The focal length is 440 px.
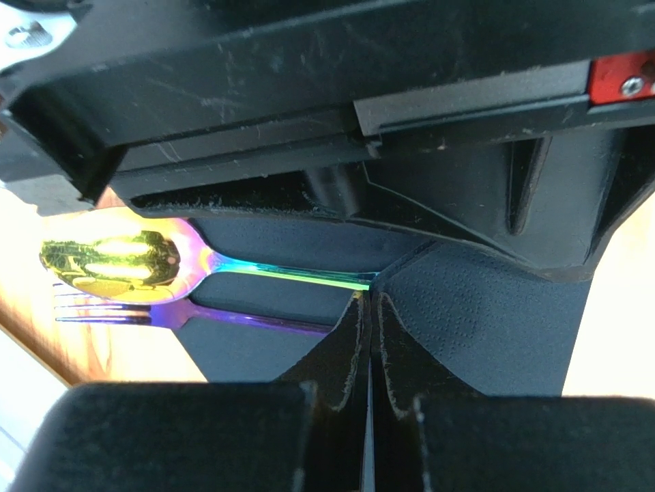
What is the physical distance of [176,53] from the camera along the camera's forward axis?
5.1 centimetres

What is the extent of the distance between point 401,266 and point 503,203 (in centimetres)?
7.6

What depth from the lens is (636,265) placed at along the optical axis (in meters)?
0.142

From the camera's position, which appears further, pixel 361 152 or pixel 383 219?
pixel 383 219

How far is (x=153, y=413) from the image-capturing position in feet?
0.109

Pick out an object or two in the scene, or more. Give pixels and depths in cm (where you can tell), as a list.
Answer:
- fork (115, 308)
- spoon (115, 262): 18.9 cm

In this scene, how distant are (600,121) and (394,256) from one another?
0.121m

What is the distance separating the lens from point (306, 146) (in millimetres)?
70

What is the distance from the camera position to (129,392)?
35 mm

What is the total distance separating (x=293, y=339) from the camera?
0.192 m

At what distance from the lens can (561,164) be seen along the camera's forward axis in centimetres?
8.5

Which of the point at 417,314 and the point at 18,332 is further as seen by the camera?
the point at 18,332

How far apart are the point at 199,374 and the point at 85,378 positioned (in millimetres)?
70

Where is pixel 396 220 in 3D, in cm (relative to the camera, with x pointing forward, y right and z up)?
(9.8, 1.6, 0.6)

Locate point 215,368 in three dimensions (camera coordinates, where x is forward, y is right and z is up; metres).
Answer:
(0.209, -0.051, -0.056)

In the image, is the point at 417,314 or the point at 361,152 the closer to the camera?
the point at 361,152

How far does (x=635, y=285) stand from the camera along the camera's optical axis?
0.468 feet

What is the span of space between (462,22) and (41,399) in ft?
0.935
